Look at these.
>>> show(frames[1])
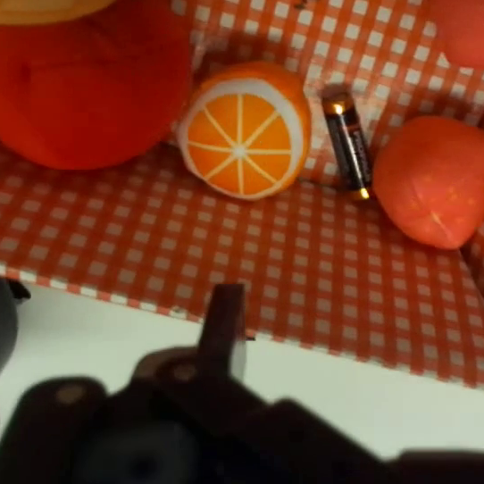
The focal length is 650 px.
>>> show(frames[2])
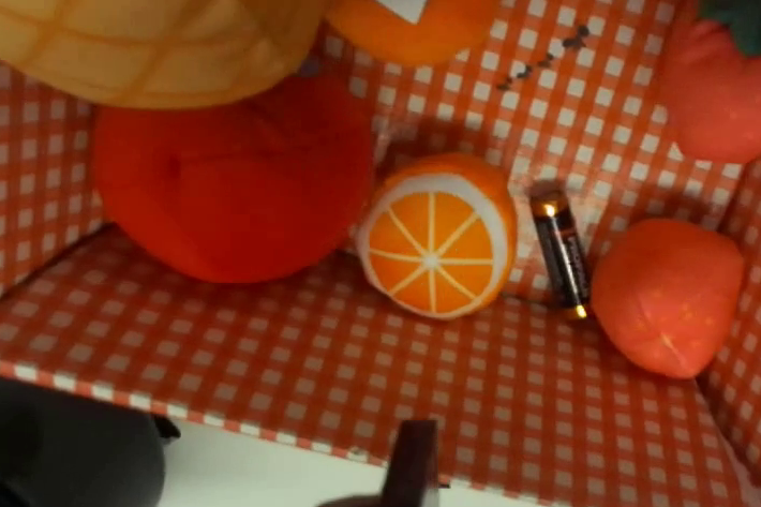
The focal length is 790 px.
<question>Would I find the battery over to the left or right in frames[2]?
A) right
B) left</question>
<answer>A)</answer>
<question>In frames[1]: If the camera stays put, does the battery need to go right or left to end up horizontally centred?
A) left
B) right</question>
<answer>A)</answer>
